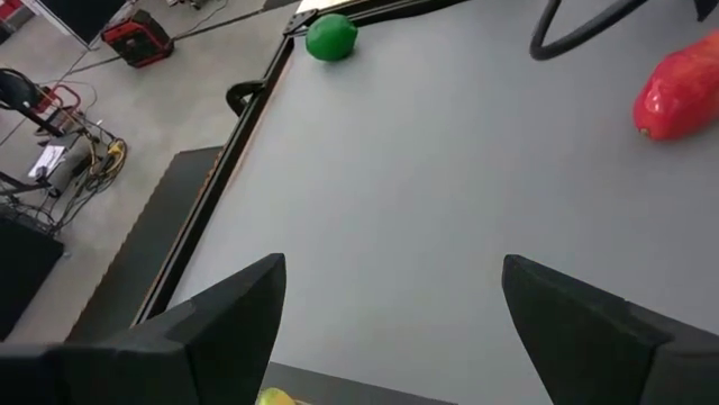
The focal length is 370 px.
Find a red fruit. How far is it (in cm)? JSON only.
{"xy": [677, 100], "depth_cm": 29.3}
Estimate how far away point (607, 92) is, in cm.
37.4
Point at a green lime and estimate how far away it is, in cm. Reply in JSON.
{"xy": [330, 37], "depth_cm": 59.4}
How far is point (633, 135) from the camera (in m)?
0.337
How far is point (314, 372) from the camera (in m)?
0.331
